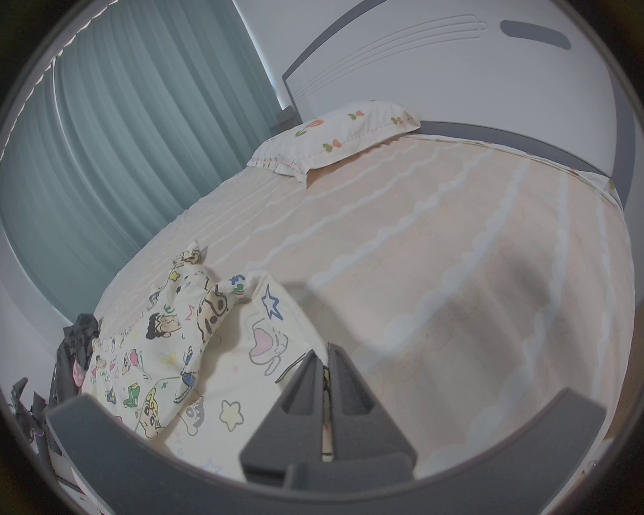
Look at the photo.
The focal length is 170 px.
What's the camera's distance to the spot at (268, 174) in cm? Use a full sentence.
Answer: The depth of the spot at (268, 174) is 51.9 cm.
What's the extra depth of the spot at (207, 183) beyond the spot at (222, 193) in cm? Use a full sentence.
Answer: Along the optical axis, the spot at (207, 183) is offset behind the spot at (222, 193) by 48.4 cm.
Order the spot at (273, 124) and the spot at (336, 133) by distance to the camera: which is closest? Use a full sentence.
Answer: In the depth comparison of the spot at (273, 124) and the spot at (336, 133), the closer one is the spot at (336, 133).
